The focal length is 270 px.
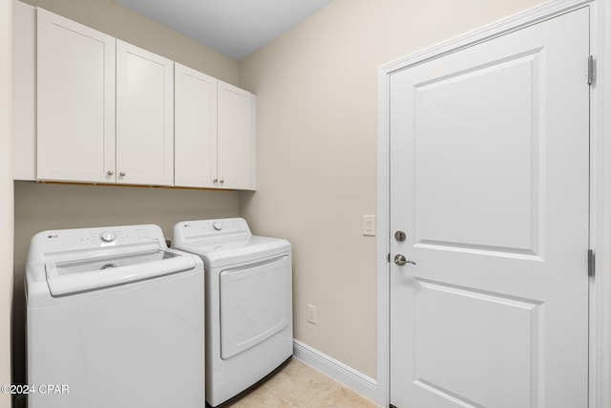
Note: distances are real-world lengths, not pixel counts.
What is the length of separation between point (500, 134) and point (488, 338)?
94 centimetres

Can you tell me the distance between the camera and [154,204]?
2.06m

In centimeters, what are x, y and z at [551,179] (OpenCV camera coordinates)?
(101, -10, 111)

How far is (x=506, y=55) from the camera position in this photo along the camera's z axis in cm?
120

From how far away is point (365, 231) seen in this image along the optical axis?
167 cm

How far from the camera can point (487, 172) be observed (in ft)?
4.10

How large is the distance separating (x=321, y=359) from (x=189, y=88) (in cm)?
213

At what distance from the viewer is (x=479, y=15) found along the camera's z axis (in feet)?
4.14

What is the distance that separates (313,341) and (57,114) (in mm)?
2066

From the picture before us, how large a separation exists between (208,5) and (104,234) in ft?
5.44

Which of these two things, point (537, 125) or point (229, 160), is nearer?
point (537, 125)

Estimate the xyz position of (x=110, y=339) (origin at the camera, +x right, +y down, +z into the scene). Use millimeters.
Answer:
(-834, 579, 1154)

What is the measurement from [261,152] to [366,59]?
44.0 inches

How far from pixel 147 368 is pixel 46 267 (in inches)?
26.2

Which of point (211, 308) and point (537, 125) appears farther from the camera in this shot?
point (211, 308)

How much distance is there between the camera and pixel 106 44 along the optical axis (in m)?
1.54

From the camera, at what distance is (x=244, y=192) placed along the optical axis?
8.35ft

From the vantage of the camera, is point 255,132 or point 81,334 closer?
point 81,334

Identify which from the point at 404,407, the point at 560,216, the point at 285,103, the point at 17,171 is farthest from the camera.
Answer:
the point at 285,103

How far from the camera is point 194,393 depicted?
1.43 meters

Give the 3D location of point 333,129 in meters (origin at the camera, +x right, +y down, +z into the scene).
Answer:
(0.19, -0.50, 1.83)

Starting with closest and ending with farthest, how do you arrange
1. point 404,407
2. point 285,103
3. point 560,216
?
1. point 560,216
2. point 404,407
3. point 285,103

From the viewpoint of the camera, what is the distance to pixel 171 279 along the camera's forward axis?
1351 millimetres
